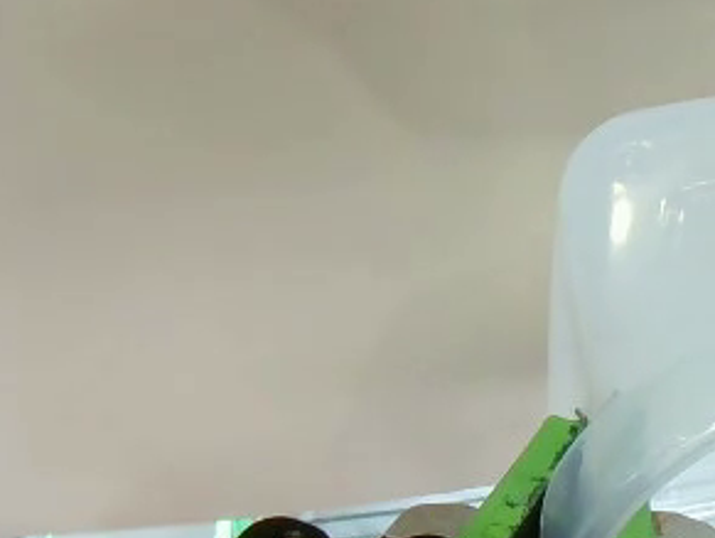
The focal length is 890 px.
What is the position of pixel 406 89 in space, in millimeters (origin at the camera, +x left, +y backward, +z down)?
(-17, -313, -64)

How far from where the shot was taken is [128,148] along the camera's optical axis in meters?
0.33

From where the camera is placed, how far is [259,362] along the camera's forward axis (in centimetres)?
39.4

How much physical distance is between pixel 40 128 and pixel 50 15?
0.05m

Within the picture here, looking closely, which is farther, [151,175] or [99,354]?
[99,354]

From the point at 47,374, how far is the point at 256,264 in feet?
0.40

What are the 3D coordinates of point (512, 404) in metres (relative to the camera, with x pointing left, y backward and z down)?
(-0.072, -0.414, 0.064)

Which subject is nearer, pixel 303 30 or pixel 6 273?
pixel 303 30

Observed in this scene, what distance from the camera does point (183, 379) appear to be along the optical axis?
0.40 metres

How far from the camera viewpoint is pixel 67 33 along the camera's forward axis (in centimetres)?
29.7

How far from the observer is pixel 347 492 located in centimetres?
45.1

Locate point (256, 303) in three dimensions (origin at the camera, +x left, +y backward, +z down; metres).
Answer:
(0.042, -0.372, 0.014)

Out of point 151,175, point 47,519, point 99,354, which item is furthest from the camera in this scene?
point 47,519

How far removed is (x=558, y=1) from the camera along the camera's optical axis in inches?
11.45

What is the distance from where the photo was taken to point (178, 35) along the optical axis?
299mm

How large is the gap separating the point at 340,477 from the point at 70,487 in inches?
5.70

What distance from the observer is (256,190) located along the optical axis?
1.111 feet

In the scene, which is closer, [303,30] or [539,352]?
[303,30]

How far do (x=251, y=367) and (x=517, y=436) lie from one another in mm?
135

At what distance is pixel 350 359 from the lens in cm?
39.3

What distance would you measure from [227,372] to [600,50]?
21.2 centimetres

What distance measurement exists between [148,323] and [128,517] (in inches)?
5.67

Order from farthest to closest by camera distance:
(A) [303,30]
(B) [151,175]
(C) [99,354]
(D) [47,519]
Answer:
(D) [47,519], (C) [99,354], (B) [151,175], (A) [303,30]
